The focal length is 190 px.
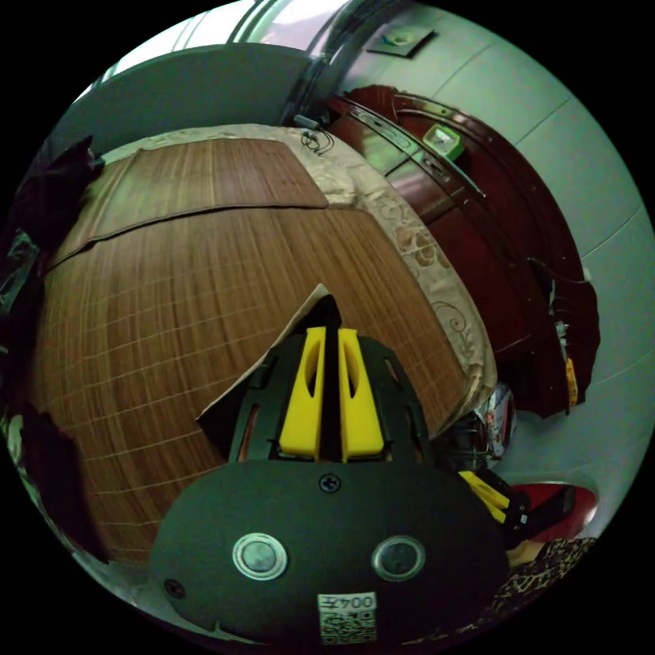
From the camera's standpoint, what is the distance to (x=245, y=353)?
0.335 meters

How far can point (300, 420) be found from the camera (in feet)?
0.224

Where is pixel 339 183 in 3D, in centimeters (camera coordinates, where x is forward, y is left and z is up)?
(67.9, -3.8, 63.8)

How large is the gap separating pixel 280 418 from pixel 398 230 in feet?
2.662

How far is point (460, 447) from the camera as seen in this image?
2.161ft

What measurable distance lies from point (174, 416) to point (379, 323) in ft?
1.616

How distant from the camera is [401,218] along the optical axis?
0.689 metres

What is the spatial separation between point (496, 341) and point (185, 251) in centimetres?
104.1

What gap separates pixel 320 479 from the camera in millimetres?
47

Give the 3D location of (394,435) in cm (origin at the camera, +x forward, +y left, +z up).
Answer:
(6.4, -2.4, -3.8)

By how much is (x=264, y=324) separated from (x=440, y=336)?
54.0 centimetres

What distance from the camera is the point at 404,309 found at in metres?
0.553

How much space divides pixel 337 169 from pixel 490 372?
1118 millimetres

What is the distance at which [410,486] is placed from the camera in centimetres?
4.4

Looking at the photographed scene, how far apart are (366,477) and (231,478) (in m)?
0.041

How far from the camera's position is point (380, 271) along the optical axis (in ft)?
1.875

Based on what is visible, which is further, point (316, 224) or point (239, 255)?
point (316, 224)

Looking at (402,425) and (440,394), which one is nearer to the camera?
(402,425)

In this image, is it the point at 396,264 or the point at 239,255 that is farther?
the point at 396,264

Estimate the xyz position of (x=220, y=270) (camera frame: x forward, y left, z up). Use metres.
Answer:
(0.366, 0.238, 0.136)

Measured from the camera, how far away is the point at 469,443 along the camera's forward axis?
0.610m

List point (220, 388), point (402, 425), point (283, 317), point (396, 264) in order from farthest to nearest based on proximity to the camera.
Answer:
point (396, 264) > point (283, 317) > point (220, 388) > point (402, 425)

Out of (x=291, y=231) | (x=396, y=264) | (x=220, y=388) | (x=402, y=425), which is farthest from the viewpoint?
(x=396, y=264)
